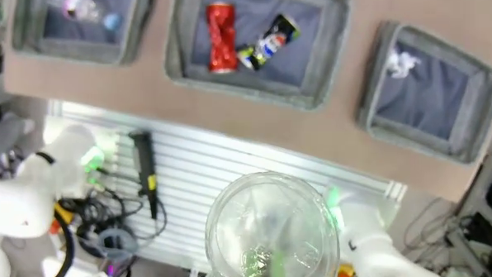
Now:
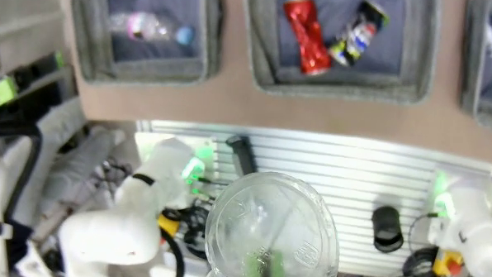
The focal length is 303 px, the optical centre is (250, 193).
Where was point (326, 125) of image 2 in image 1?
[224, 124]
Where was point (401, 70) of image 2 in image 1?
[303, 82]
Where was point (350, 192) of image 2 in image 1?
hidden
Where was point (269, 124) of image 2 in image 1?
[171, 117]
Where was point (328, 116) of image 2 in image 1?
[227, 116]
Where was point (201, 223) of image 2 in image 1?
[94, 217]
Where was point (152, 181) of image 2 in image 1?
[53, 161]
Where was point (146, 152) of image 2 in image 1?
[52, 136]
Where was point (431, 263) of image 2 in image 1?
hidden
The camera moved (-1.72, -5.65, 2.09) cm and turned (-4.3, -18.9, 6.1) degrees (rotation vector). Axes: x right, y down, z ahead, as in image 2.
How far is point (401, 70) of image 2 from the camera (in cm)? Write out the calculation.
Same point in image 1: (303, 82)
Lens distortion: too large to triangulate
Depth by eye ≈ 44.0 cm
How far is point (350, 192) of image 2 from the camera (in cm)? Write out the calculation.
Same point in image 1: hidden, so can't triangulate
Depth by eye ≈ 77.4 cm
